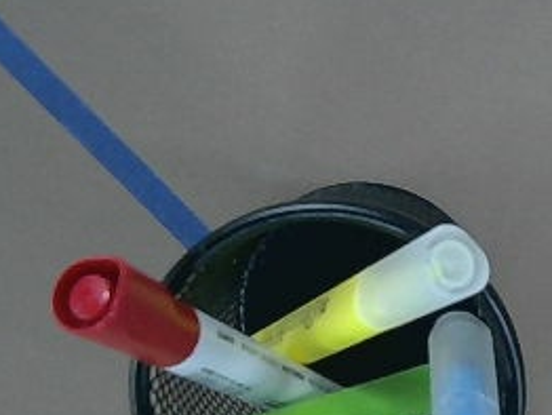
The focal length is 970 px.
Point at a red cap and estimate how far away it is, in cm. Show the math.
Pixel: (114, 306)
Opposite edges: (112, 347), (142, 275)
Apparent span = sqrt((142 - 112)**2 + (347 - 275)**2) = 78 px
Real span ~ 1.5 cm
Distance from the camera = focal length * real span / apparent span = 970 * 1.5 / 78 = 18.7 cm
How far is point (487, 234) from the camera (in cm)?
30.9
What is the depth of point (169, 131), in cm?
30.5
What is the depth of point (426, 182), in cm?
30.6
